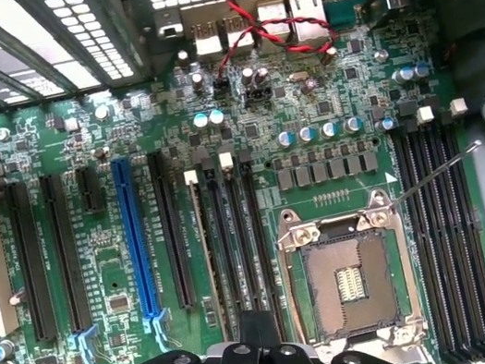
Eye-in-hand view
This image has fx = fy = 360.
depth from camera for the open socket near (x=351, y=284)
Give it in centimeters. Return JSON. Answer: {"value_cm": 22}
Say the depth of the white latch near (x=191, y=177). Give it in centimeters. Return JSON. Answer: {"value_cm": 19}
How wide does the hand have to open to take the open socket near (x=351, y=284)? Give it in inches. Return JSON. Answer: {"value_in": 2}
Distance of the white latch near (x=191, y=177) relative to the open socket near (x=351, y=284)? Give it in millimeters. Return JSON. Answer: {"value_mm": 114}
